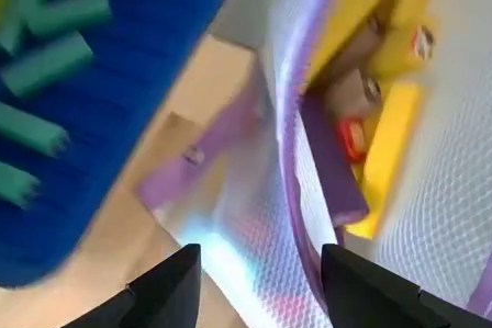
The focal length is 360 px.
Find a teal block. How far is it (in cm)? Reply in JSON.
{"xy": [33, 132], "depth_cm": 28.3}
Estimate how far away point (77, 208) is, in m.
0.276
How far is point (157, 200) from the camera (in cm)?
29.5
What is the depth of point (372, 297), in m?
0.075
